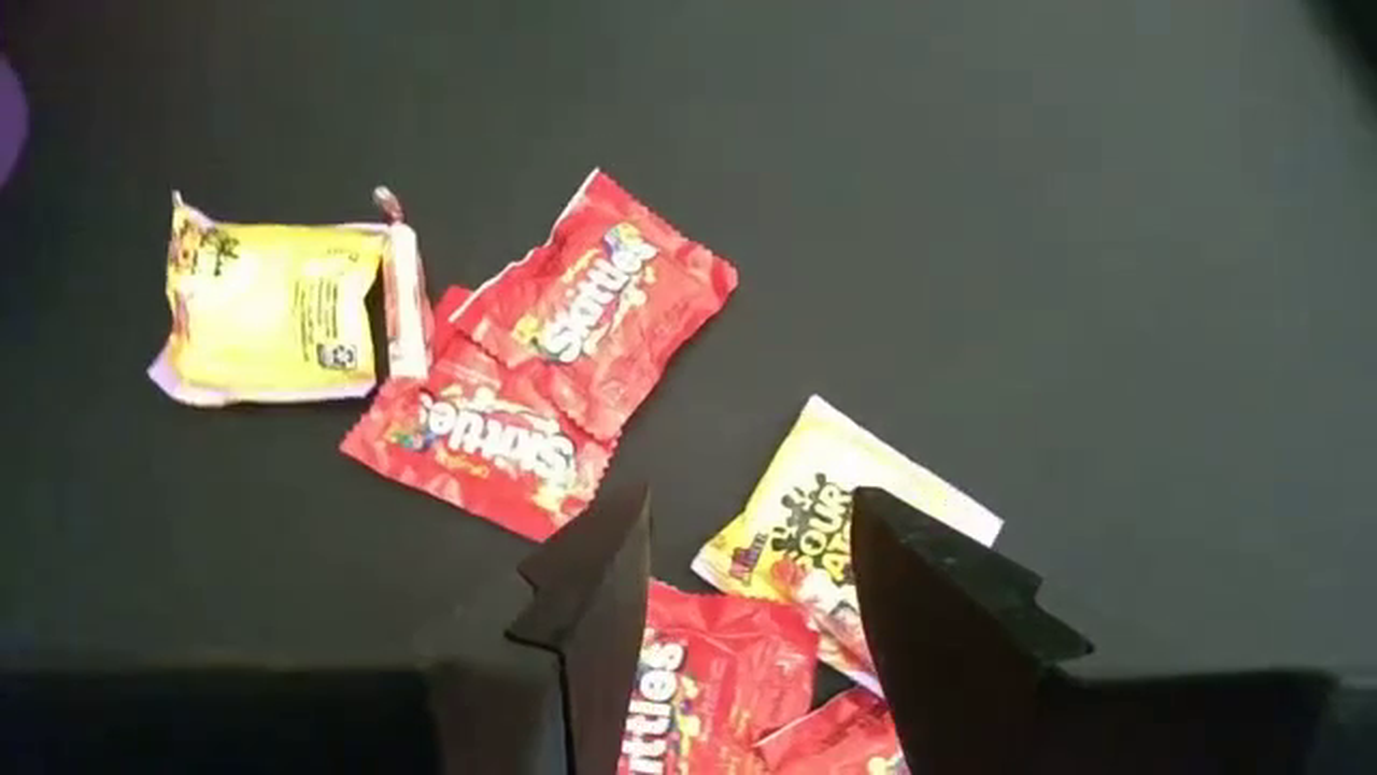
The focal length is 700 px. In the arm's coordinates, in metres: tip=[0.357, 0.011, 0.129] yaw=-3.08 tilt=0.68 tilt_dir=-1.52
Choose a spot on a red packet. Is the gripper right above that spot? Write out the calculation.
Red packet: pixel (609, 293)
Going straight down, the gripper lands at: (725, 568)
Error right in the image ≈ -0.041 m
Error up in the image ≈ 0.095 m
Image right, in the arm's axes = (cos(yaw), sin(yaw)) = (cos(-3.08), sin(-3.08)) = (-0.998, -0.062)
Image up, in the arm's axes = (-sin(yaw), cos(yaw)) = (0.062, -0.998)
Move = error right × image right + error up × image up = -0.041 × (-0.998, -0.062) + 0.095 × (0.062, -0.998) = (0.047, -0.092) m
Target = tip + move = (0.357, 0.011) + (0.047, -0.092) = (0.404, -0.081) m
Distance to move = √(0.047² + (-0.092)²) = 0.103 m
Lined up (within 0.02 m)? 0.103 ≥ 0.02, so no
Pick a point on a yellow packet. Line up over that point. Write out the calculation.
Yellow packet: pixel (270, 343)
Going straight down, the gripper lands at: (725, 568)
Error right in the image ≈ -0.155 m
Error up in the image ≈ 0.073 m
Image right, in the arm's axes = (cos(yaw), sin(yaw)) = (cos(-3.08), sin(-3.08)) = (-0.998, -0.062)
Image up, in the arm's axes = (-sin(yaw), cos(yaw)) = (0.062, -0.998)
Move = error right × image right + error up × image up = -0.155 × (-0.998, -0.062) + 0.073 × (0.062, -0.998) = (0.159, -0.063) m
Target = tip + move = (0.357, 0.011) + (0.159, -0.063) = (0.516, -0.052) m
Distance to move = √(0.159² + (-0.063)²) = 0.171 m
Lined up to begin with (within 0.02 m)? 0.171 ≥ 0.02, so no
